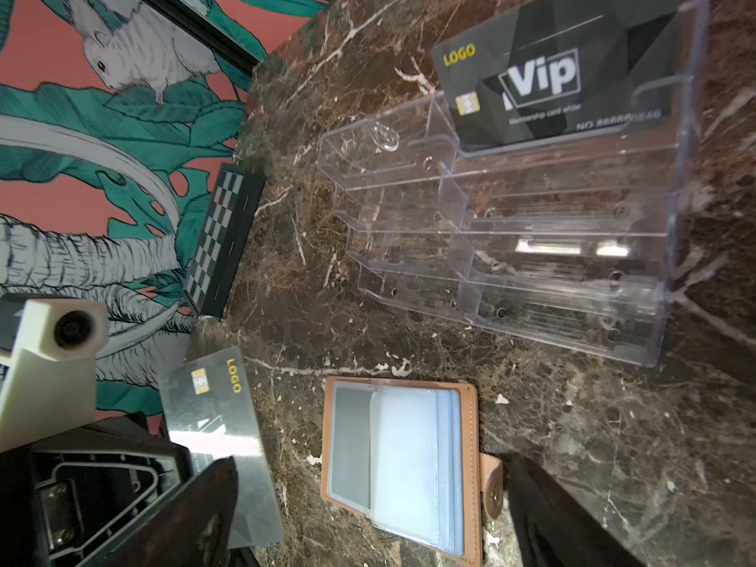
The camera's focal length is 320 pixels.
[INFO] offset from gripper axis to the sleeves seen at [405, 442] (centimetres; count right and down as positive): [2.6, 11.6]
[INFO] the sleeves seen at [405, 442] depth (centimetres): 24.2
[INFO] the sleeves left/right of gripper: right
